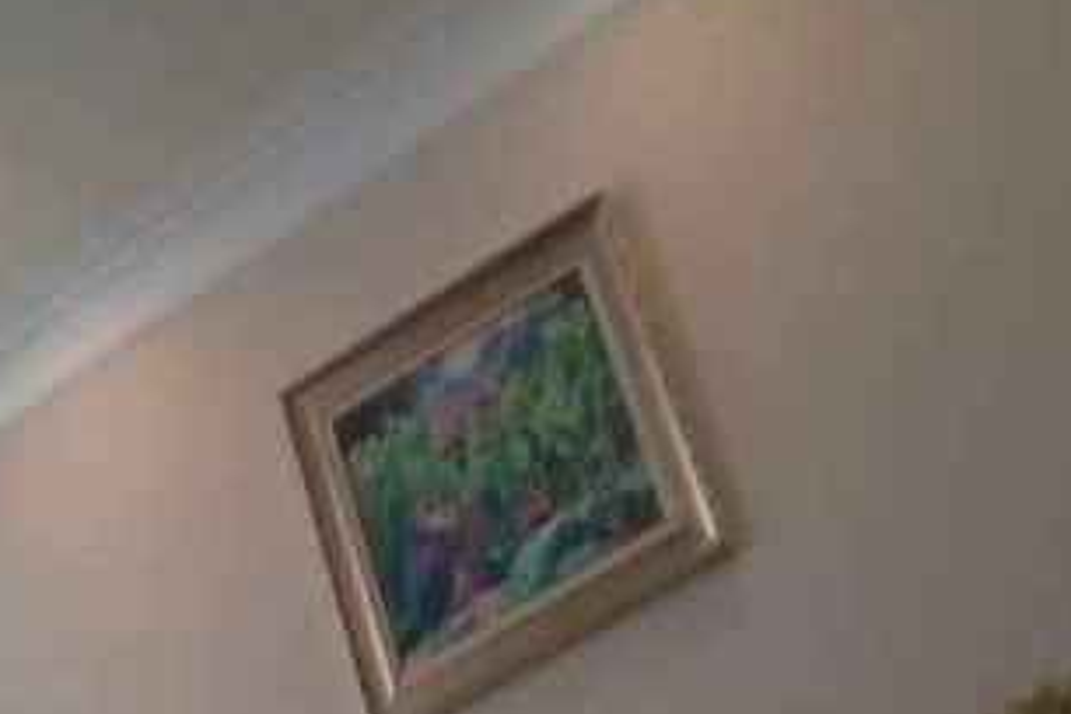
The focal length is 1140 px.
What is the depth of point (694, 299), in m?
2.384
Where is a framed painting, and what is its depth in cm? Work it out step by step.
Location: (512, 467)
Endpoints: (329, 565), (667, 373)
Size in the image = √((667 - 329)² + (565 - 373)²) = 389 px
Actual size ≈ 77.9 cm
Depth = focal length × actual size / size in the image = 1140 × 77.9 / 389 = 228.3 cm
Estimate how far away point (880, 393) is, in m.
2.231
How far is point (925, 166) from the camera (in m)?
2.285
